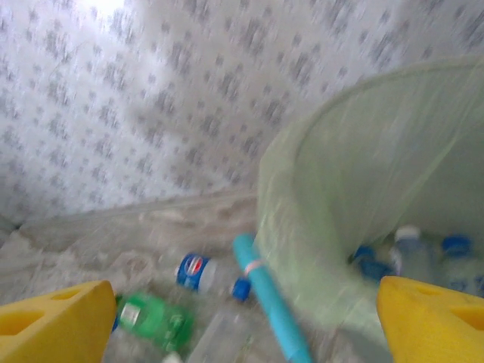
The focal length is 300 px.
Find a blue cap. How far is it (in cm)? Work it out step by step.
Position in the image: (240, 291)
Edges: (238, 299), (245, 278)
Span in pixels = √((245 - 238)² + (299 - 278)²) = 22 px
Real span ≈ 3.3 cm
Depth = focal length × real span / span in pixels = 300 × 3.3 / 22 = 45.0 cm
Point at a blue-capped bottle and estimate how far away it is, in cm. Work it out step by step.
Position in the image: (202, 274)
Edges: (177, 268), (249, 284)
Span in pixels = √((249 - 177)² + (284 - 268)²) = 74 px
Real span ≈ 11.9 cm
Depth = focal length × real span / span in pixels = 300 × 11.9 / 74 = 48.2 cm
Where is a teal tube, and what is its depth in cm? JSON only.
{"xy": [293, 343], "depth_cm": 38.0}
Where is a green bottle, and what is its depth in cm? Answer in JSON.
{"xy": [145, 315], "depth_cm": 43.7}
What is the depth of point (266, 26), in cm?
40.2
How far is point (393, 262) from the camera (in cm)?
40.8
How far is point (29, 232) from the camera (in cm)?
75.4
